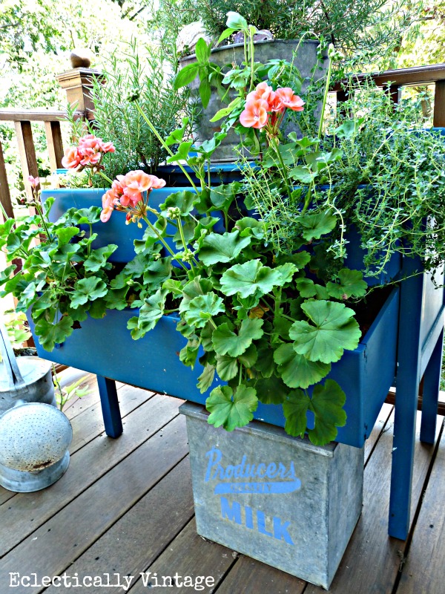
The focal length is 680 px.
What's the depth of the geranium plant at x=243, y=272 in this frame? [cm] 103.2 centimetres.
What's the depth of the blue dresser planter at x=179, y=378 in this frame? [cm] 122.5 centimetres.
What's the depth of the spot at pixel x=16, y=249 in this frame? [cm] 131.1 centimetres.
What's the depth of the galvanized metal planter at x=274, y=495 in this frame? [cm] 124.7 centimetres.
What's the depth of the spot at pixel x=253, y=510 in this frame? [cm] 128.8 centimetres.
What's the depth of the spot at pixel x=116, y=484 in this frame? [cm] 159.1 centimetres.
